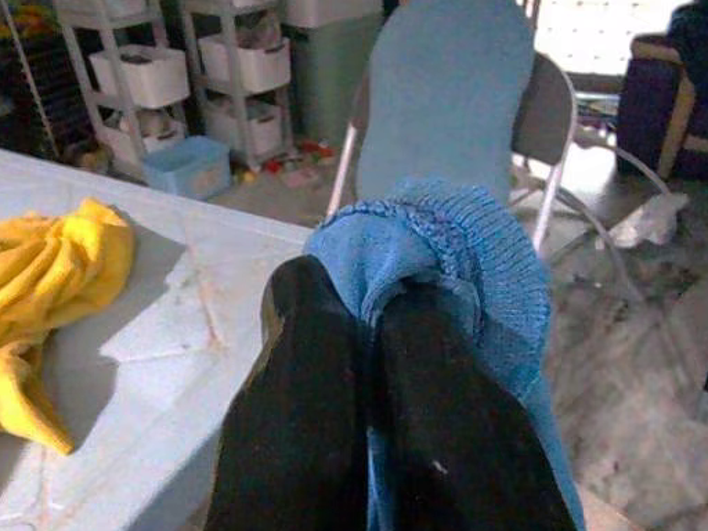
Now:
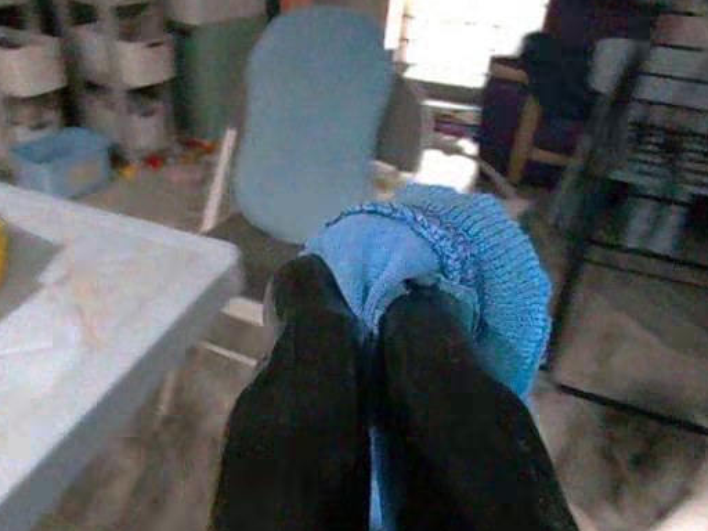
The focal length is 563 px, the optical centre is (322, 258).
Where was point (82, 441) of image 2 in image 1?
[208, 463]
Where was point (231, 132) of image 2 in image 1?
[352, 130]
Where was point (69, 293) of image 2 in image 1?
[195, 296]
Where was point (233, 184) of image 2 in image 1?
[354, 185]
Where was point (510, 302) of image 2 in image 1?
moved
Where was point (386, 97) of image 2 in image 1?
[526, 82]
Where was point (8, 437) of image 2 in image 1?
[131, 455]
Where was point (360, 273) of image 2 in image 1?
moved
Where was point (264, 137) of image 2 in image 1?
[389, 132]
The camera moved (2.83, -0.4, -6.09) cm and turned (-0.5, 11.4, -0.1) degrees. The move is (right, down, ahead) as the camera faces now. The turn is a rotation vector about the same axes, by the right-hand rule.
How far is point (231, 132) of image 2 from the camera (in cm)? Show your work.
In image 1: (352, 130)
Lens distortion: small
Without the rotation = (352, 130) rotated by (0.5, -11.4, 0.1) degrees = (240, 124)
Shift in x = 240 - 231 = 9 px, too small to triangulate
Estimated depth: about 109.9 cm
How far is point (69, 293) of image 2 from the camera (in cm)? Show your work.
In image 1: (195, 296)
Lens distortion: small
Without the rotation = (195, 296) rotated by (0.5, -11.4, 0.1) degrees = (70, 293)
Shift in x = 70 - 69 = 1 px, too small to triangulate
Estimated depth: about 47.7 cm
